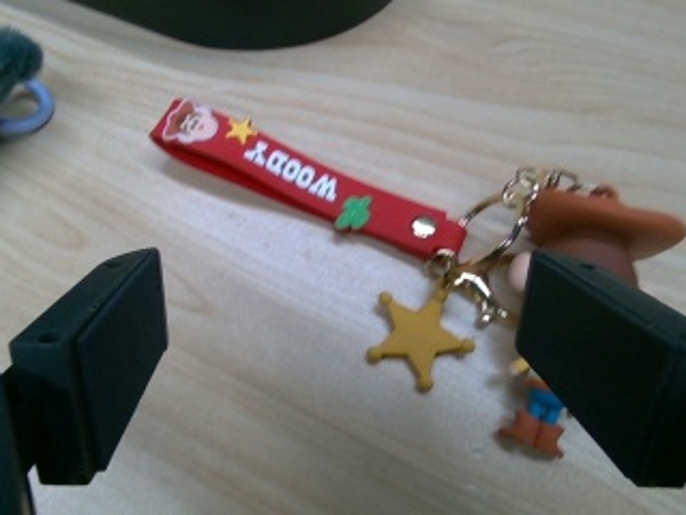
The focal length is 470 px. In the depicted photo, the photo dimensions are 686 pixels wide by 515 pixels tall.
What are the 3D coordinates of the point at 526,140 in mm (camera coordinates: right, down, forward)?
(67, -43, 177)

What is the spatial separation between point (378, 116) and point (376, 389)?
100 mm

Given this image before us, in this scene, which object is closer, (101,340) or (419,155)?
(101,340)

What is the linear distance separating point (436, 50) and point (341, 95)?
0.05 m

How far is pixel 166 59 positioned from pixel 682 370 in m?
0.19

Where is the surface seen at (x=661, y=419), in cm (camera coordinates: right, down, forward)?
(4.4, 2.3, 6.9)

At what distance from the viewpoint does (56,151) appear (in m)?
0.16

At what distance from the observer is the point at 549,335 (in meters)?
0.09

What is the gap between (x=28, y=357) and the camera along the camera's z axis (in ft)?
0.19

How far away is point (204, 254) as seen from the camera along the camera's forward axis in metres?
0.15

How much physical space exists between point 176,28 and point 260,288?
117mm

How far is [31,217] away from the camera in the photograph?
147 millimetres

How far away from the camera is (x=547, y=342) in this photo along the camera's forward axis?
0.09 meters

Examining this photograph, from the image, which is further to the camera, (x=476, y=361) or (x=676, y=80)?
(x=676, y=80)

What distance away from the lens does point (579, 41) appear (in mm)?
202

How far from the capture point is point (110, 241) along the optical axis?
0.15m

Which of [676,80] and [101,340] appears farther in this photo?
[676,80]
